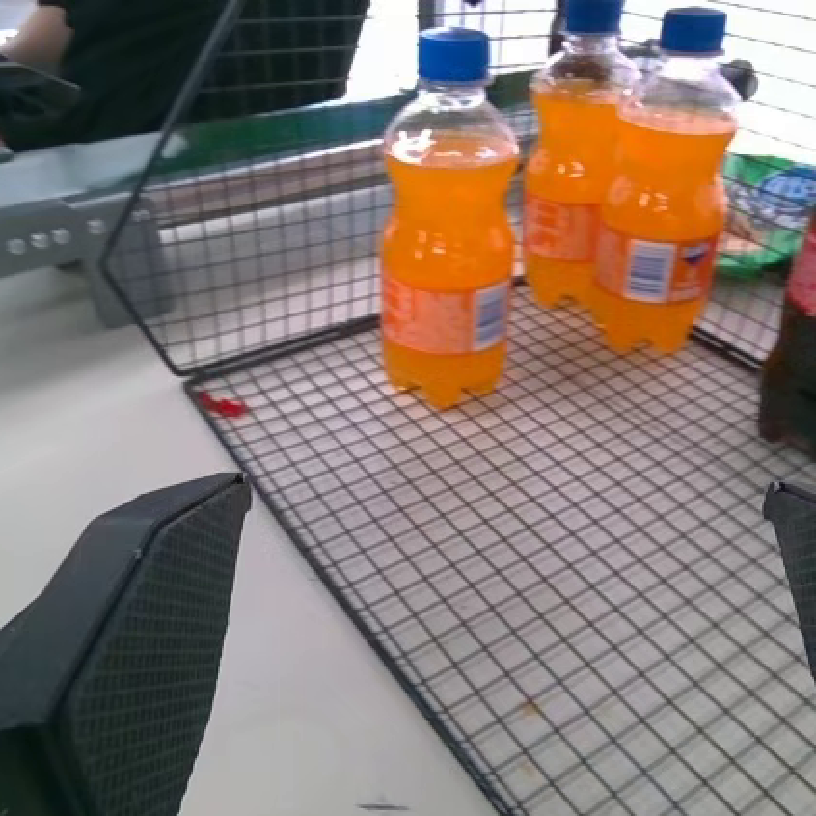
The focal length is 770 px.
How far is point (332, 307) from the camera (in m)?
0.459
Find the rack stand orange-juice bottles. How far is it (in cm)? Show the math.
Position in the image: (446, 234)
Edge pixels: (386, 218), (510, 218)
Size in pixels = 510 - 386 = 124 px
Real size ~ 5.4 cm
Depth = focal length * real size / size in pixels = 770 * 5.4 / 124 = 33.5 cm
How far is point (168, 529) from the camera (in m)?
0.077
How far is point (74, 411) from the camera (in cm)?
38.4
